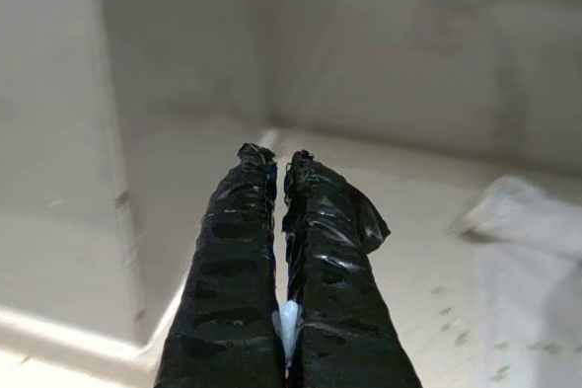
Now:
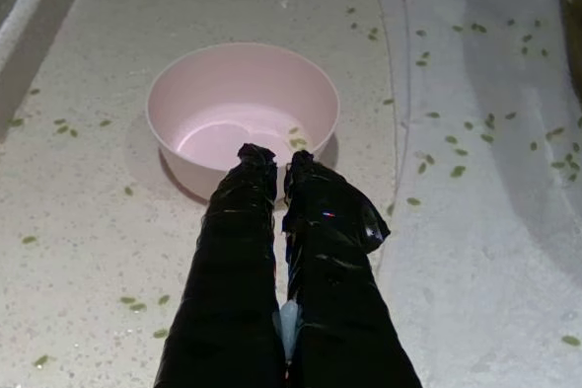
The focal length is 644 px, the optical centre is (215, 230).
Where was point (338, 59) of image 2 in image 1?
[429, 361]
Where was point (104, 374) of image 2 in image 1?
out of view
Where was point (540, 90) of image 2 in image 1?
out of view
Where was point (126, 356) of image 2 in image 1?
out of view
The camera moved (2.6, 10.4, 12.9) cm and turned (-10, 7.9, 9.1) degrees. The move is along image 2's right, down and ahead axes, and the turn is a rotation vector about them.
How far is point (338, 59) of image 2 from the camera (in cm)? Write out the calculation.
Match in image 1: (429, 361)
Lens distortion: small
With the camera's turn undone = (429, 361) rotated by (10, -7.9, -9.1) degrees = (340, 218)
Disparity in y = 218 - 59 = 159 px
Pixels from centre = 218 - 230 = -12 px
Depth = (focal length · move down - pixels from centre · move ahead) / disparity = (644 · 10.4 - (-12) · 12.9) / 159 = (6697.6 - (-154.8)) / 159 = 6852.4 / 159 = 43.1 cm
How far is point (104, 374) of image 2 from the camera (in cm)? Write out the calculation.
Match in image 1: out of view, so can't triangulate
Estimated depth ≈ 28.2 cm
